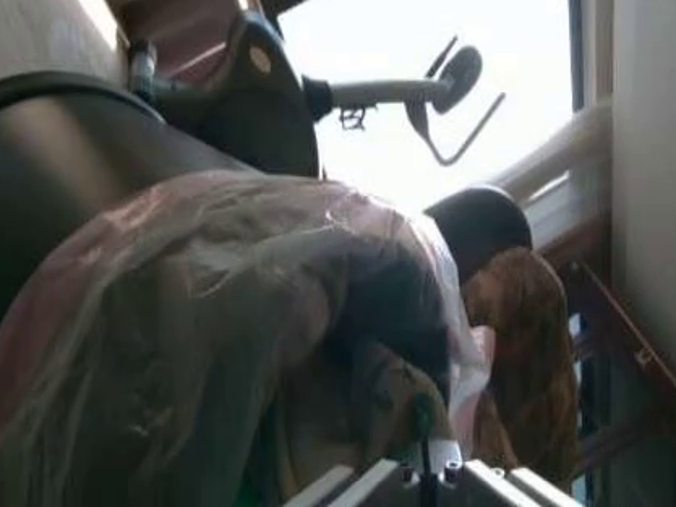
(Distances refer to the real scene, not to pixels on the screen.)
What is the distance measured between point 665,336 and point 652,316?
13.0 centimetres

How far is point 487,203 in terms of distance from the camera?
123.4 centimetres

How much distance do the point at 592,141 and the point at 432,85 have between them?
1.766 metres

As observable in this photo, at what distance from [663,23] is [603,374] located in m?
1.637

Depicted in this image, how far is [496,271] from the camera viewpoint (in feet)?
3.719

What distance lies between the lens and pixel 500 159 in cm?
340.2

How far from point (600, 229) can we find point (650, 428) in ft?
3.970

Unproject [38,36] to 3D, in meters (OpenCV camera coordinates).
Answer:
(-0.679, -0.370, 1.280)

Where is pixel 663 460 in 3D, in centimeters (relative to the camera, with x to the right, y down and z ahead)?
(184.8, 88.3, 275.3)

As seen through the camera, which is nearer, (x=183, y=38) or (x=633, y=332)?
(x=183, y=38)

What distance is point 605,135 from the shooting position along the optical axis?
10.909ft

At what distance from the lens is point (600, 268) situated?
3.673m

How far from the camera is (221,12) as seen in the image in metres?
2.086

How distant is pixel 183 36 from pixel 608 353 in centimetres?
267.7

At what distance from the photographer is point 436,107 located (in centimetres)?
218.5

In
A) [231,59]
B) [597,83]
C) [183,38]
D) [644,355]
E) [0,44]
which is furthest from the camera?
[597,83]

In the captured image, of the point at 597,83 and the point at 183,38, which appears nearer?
the point at 183,38

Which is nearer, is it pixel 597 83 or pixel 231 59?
pixel 231 59

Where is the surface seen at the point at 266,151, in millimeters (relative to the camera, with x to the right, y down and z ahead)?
(-266, -291, 2033)

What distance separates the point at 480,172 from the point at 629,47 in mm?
1010

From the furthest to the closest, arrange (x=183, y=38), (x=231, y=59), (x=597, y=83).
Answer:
(x=597, y=83)
(x=183, y=38)
(x=231, y=59)

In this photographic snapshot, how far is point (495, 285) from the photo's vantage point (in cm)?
111.3

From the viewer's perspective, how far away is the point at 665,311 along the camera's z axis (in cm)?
313.9
